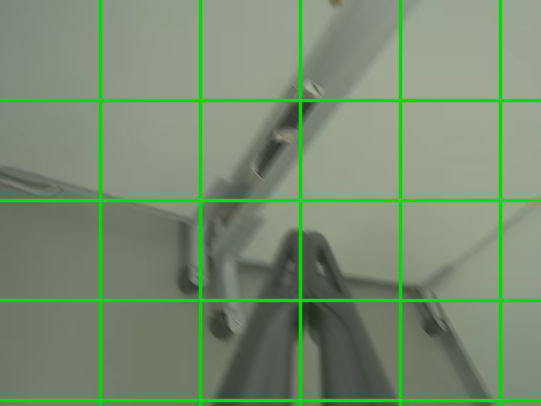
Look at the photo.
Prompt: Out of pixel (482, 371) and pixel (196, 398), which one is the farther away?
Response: pixel (482, 371)

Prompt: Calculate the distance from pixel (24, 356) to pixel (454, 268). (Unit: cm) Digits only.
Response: 111.3

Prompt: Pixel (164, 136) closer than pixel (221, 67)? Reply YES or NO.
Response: NO

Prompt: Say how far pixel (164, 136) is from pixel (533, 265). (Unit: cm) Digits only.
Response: 102.2

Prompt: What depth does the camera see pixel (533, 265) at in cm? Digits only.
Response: 88.0

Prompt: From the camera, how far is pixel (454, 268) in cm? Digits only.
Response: 107.6

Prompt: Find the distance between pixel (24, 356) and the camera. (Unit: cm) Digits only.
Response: 57.1

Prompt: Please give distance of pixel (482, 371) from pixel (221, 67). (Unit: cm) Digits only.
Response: 111.0

